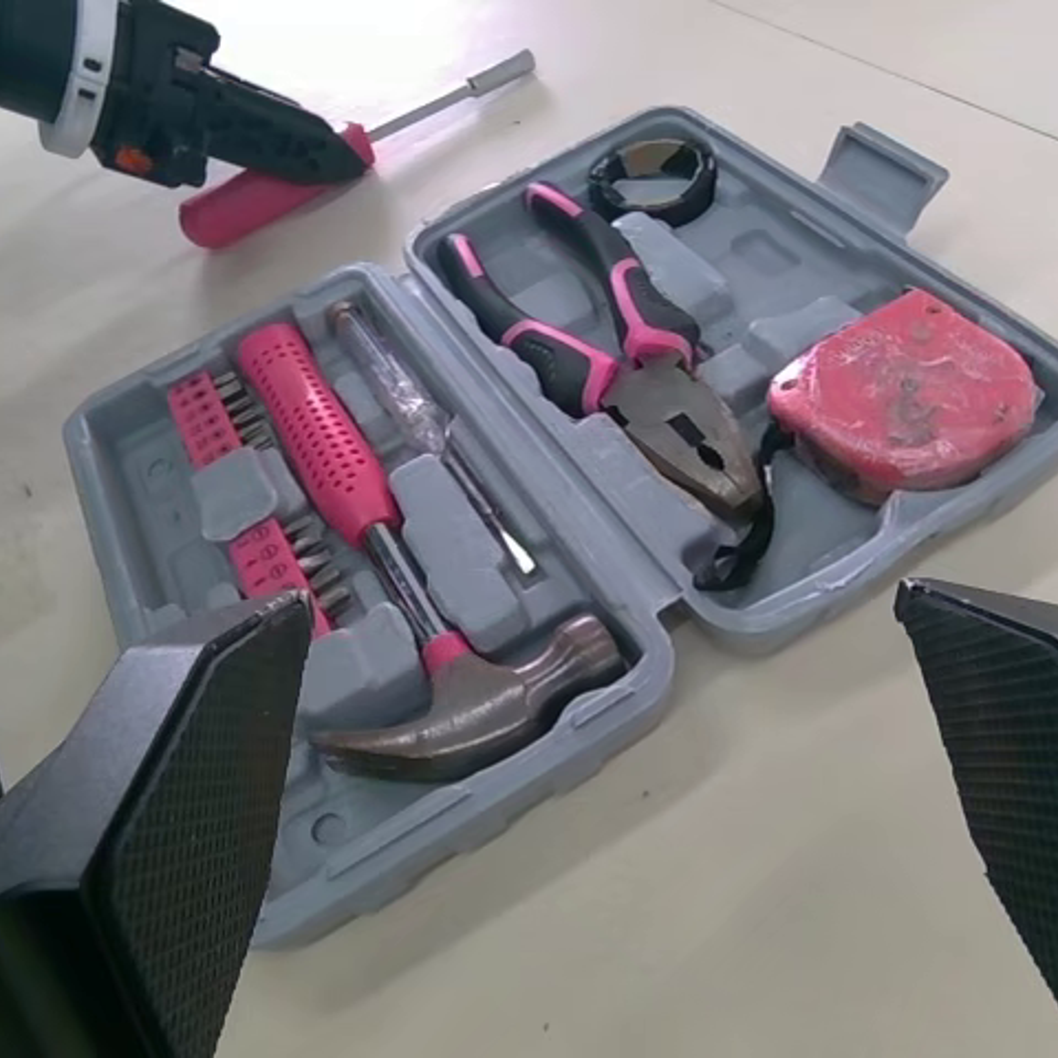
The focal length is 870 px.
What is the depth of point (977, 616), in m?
0.086
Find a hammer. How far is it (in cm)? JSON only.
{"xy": [488, 710], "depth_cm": 19.7}
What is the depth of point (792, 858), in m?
0.185
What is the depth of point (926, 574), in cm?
21.6
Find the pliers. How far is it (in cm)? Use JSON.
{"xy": [679, 424], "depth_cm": 23.7}
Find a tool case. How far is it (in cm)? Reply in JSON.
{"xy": [787, 258], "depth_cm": 27.3}
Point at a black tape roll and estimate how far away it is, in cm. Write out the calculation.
Location: (649, 164)
Edge pixels: (589, 182), (715, 182)
Size in pixels = 715 - 589 = 126 px
Actual size ≈ 4.4 cm
Depth = focal length * actual size / size in pixels = 870 * 4.4 / 126 = 30.4 cm
